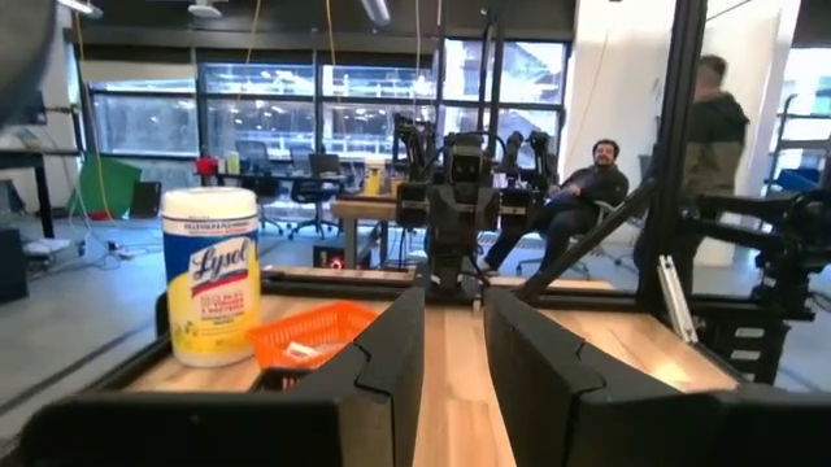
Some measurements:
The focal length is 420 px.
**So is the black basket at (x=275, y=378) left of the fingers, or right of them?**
left

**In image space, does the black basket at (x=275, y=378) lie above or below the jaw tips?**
below

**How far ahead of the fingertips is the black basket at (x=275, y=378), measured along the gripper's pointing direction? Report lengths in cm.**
~24.8 centimeters

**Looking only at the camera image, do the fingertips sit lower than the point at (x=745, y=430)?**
no

